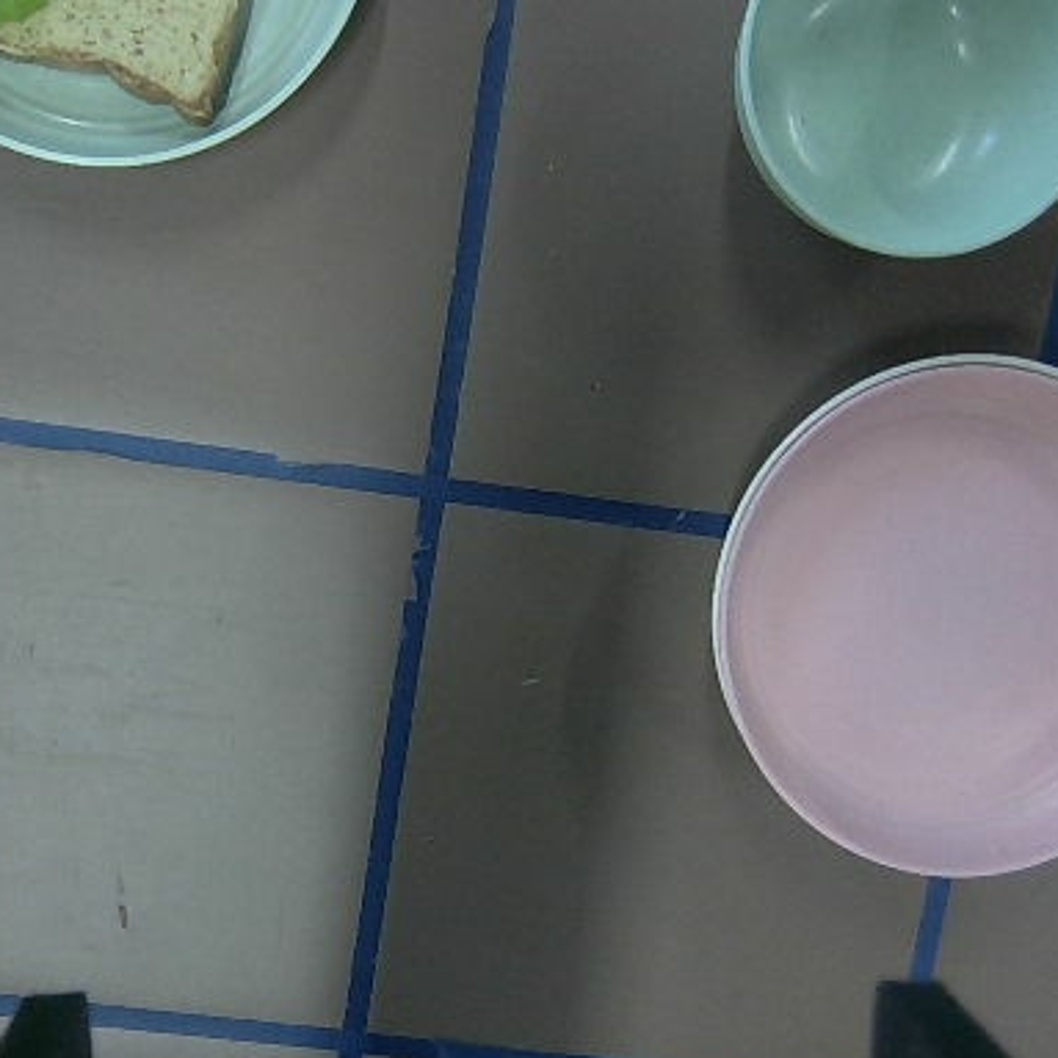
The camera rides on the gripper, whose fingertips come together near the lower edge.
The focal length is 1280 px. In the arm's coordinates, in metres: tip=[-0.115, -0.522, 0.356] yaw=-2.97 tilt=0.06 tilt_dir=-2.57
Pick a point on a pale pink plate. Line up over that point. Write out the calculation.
Pale pink plate: at (965, 600)
Where the gripper would land: (364, 617)
Error right in the image ≈ 0.249 m
Error up in the image ≈ 0.002 m
Image right, in the arm's axes = (cos(yaw), sin(yaw)) = (cos(-2.97), sin(-2.97)) = (-0.985, -0.171)
Image up, in the arm's axes = (-sin(yaw), cos(yaw)) = (0.171, -0.985)
Move = error right × image right + error up × image up = 0.249 × (-0.985, -0.171) + 0.002 × (0.171, -0.985) = (-0.245, -0.045) m
New position = tip + move = (-0.115, -0.522) + (-0.245, -0.045) = (-0.360, -0.567) m
Distance to move = √((-0.245)² + (-0.045)²) = 0.249 m
Lined up to begin with (within 0.02 m)? 0.249 ≥ 0.02, so no
